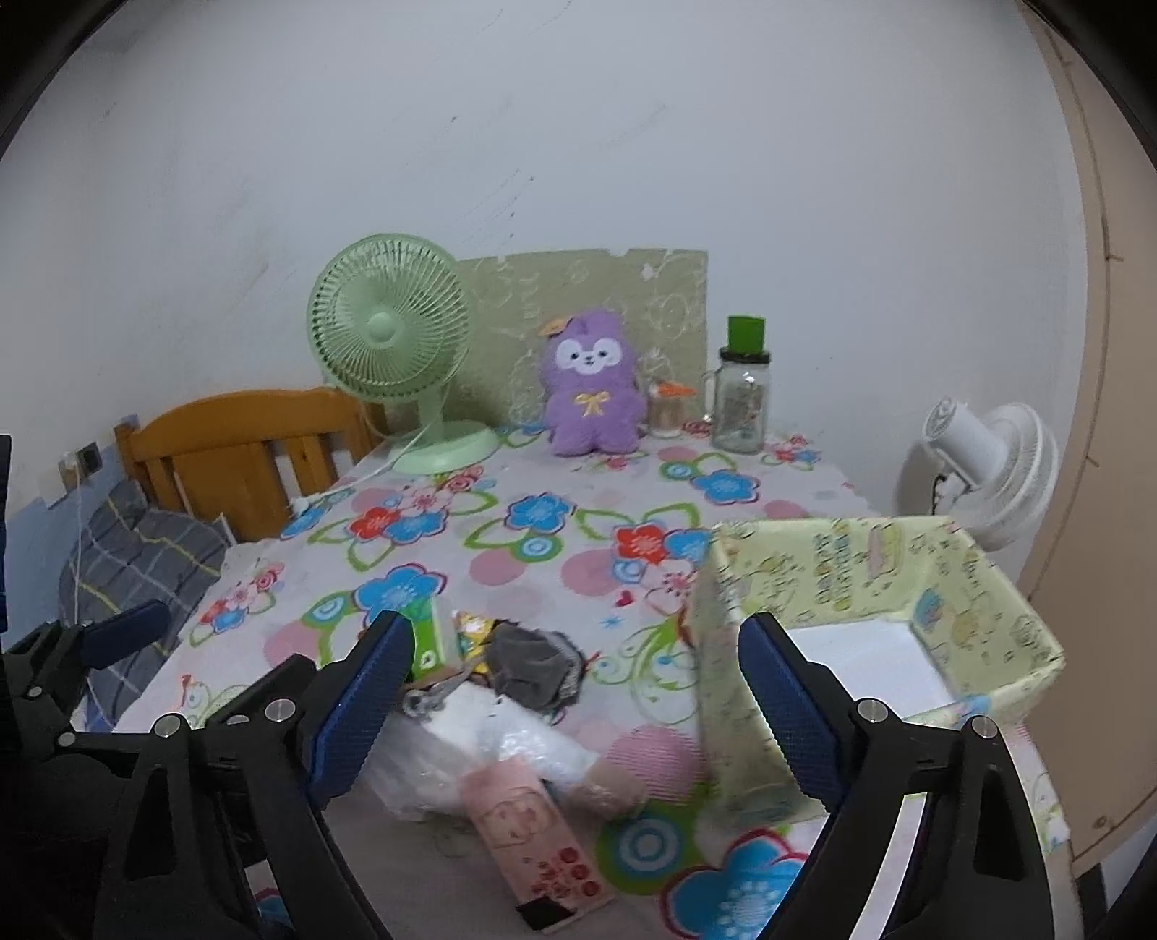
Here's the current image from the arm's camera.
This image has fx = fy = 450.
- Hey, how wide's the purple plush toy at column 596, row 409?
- I'd estimate 12.6 cm.
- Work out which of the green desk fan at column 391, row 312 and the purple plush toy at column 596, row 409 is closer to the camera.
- The green desk fan is in front.
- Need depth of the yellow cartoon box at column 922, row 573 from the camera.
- About 25.2 cm.
